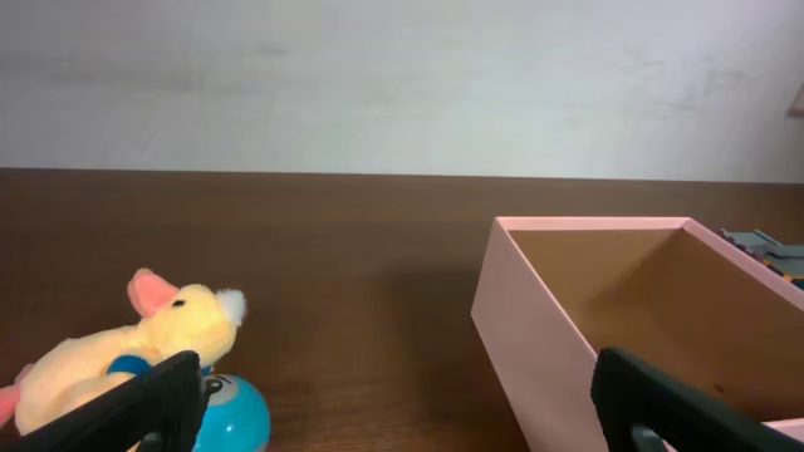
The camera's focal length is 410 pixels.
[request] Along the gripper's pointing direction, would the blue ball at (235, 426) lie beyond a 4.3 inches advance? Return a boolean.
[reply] false
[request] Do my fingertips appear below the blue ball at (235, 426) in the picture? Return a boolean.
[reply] False.
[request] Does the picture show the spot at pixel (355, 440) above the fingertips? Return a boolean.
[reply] False.
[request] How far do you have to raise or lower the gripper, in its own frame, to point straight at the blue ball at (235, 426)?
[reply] For the arm to point straight at the blue ball at (235, 426), its up/down shift in the gripper's own frame is 4.4 inches down.
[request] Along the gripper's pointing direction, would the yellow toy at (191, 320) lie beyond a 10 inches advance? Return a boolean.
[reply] false
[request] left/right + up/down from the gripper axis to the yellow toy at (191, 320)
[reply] The gripper should go 4.8 inches to the left and 3.2 inches down.
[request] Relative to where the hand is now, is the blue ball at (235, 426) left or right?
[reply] The blue ball at (235, 426)? left.
